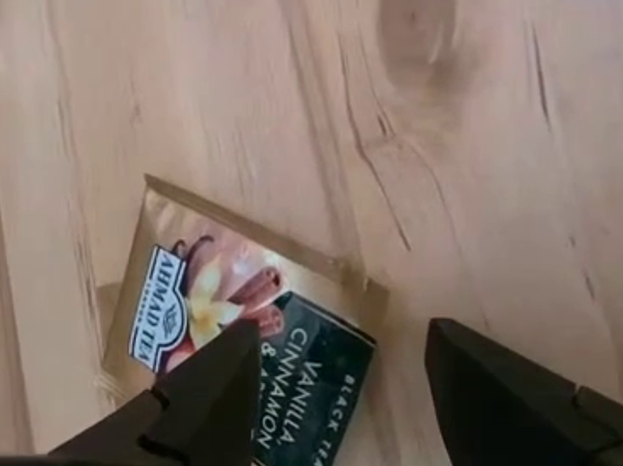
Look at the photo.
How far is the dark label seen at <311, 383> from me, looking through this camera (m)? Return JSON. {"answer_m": 0.122}
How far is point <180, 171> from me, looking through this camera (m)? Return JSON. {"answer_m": 0.150}
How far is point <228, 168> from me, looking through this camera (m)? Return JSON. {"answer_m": 0.142}
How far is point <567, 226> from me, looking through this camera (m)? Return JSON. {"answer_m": 0.102}
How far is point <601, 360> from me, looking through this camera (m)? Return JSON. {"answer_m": 0.099}
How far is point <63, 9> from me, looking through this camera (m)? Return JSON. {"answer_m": 0.174}
